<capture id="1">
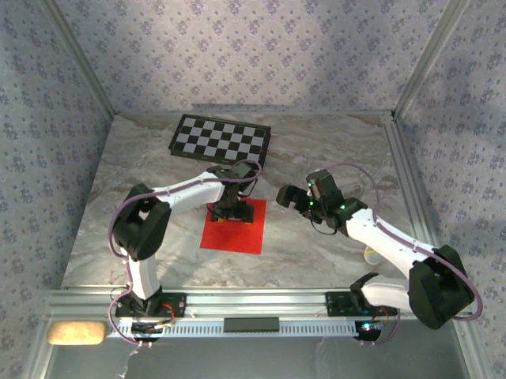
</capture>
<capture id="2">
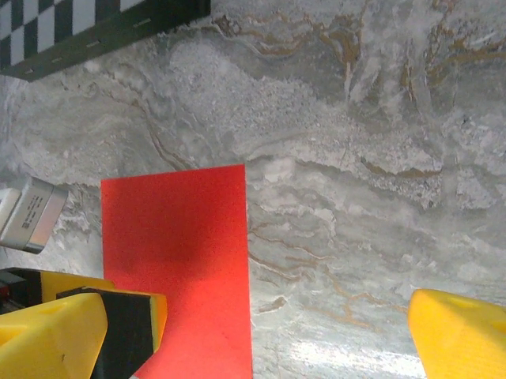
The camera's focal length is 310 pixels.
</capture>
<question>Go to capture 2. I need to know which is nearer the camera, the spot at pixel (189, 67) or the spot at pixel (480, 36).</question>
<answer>The spot at pixel (480, 36).</answer>
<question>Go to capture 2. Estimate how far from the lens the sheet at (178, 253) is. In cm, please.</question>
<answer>26.5 cm.</answer>
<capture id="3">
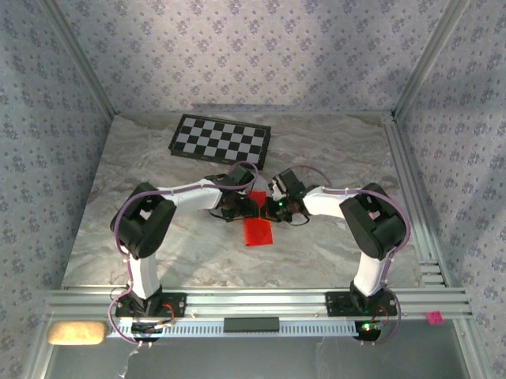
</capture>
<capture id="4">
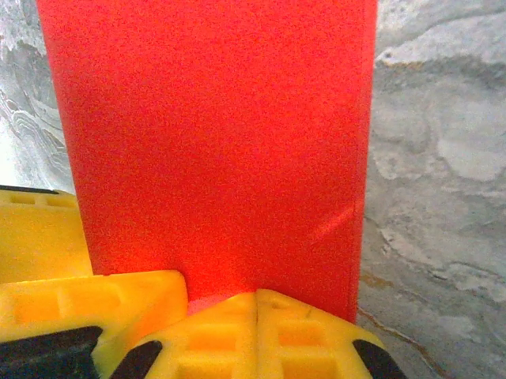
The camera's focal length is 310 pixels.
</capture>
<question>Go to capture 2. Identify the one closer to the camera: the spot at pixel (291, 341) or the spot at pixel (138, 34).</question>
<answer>The spot at pixel (291, 341).</answer>
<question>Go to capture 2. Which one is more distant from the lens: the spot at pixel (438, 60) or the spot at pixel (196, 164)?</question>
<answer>The spot at pixel (196, 164).</answer>
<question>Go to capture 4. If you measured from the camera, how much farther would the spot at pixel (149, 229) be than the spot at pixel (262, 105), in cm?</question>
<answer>2.4 cm.</answer>
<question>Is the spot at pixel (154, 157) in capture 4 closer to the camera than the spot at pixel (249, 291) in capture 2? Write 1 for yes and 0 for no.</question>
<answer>1</answer>
